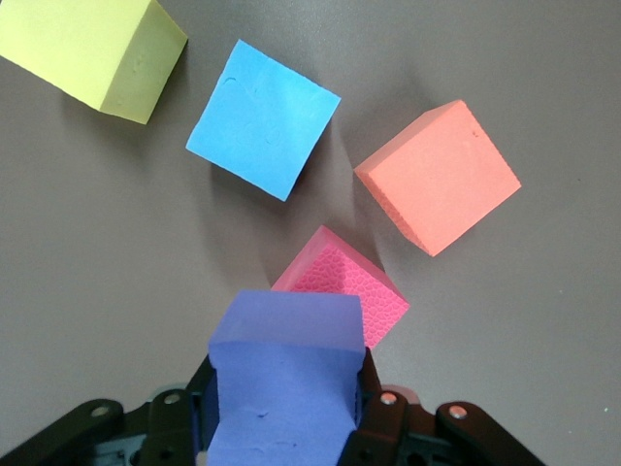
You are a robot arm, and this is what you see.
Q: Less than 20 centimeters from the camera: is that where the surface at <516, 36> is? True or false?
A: False.
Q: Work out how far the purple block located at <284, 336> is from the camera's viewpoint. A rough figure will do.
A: The purple block located at <284, 336> sits about 14 centimeters away.
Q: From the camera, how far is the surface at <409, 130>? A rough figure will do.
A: 23 centimeters or so.
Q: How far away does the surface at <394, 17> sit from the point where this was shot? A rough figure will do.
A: I'd say 24 centimeters.
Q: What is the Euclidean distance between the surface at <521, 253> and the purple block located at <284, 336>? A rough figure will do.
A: That's roughly 21 centimeters.
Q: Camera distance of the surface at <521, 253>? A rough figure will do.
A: 27 centimeters.
